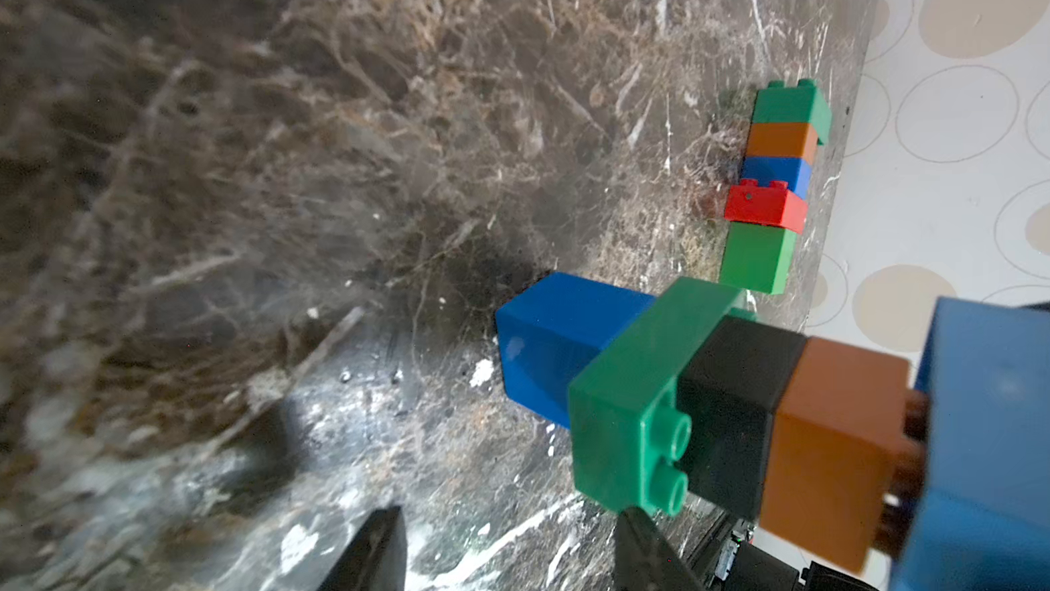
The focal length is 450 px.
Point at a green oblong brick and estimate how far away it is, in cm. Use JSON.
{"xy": [629, 429], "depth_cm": 9.6}
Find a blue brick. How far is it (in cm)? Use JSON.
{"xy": [562, 320], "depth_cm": 13.0}
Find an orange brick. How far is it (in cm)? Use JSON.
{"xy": [773, 139], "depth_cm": 27.5}
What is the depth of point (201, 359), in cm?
8.4
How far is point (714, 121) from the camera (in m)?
0.241
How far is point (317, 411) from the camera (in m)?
0.103
